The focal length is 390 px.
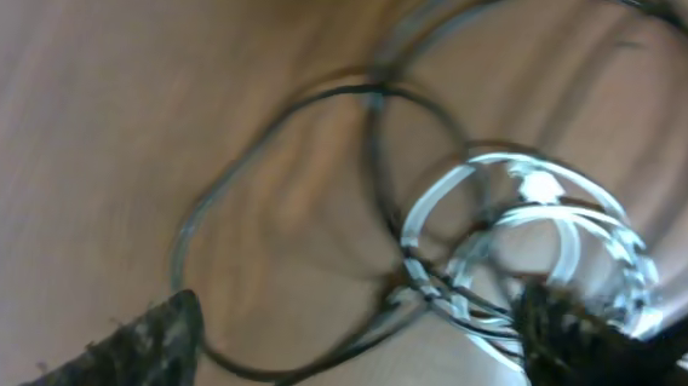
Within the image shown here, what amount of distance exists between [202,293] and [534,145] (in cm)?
23.2

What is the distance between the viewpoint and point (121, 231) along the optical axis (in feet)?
0.95

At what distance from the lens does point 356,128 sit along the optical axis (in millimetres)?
230

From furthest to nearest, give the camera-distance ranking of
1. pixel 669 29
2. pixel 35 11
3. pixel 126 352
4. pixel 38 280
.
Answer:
pixel 38 280, pixel 35 11, pixel 669 29, pixel 126 352

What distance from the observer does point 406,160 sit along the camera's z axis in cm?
22.5

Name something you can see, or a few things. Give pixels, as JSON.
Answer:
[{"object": "thin black cable", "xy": [374, 97]}, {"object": "white cable", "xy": [511, 159]}]

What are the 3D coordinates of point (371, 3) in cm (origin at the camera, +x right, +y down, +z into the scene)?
(1.5, -10.7, 21.7)

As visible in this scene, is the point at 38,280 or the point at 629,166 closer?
the point at 629,166

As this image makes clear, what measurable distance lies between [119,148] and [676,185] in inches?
13.28

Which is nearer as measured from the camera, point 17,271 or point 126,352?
point 126,352

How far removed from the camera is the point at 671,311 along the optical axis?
0.20m

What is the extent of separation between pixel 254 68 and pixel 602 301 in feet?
0.78

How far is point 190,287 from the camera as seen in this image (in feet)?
0.91

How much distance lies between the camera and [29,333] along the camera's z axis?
32.9cm

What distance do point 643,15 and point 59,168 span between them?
38.1cm

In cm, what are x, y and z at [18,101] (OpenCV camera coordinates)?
(-24.7, -7.0, 29.7)

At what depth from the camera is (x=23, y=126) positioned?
0.980 feet

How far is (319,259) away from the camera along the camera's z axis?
9.79 inches
